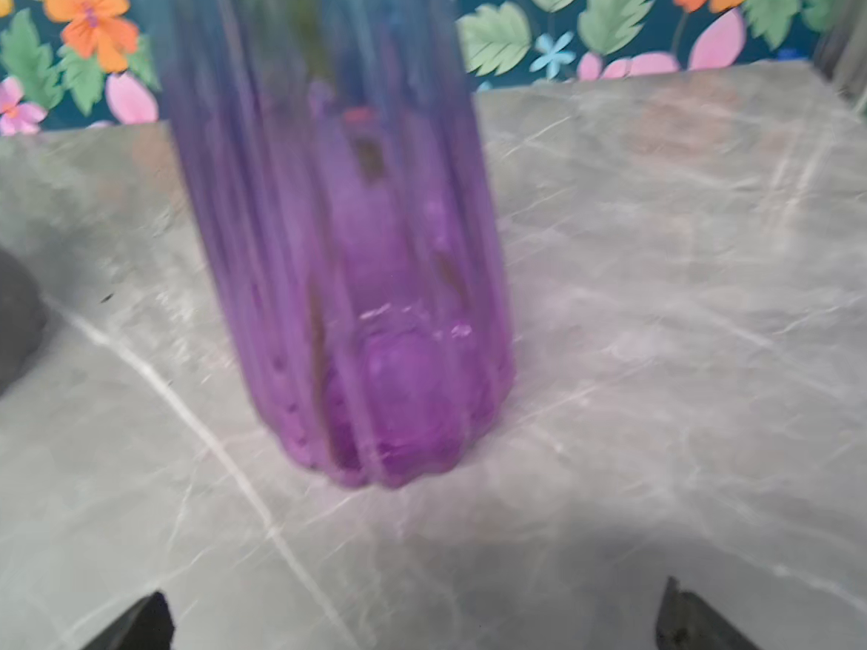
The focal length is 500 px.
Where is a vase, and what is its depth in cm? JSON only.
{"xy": [295, 2], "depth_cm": 10.0}
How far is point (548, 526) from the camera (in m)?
0.182
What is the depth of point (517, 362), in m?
0.229
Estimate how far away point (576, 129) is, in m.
0.352
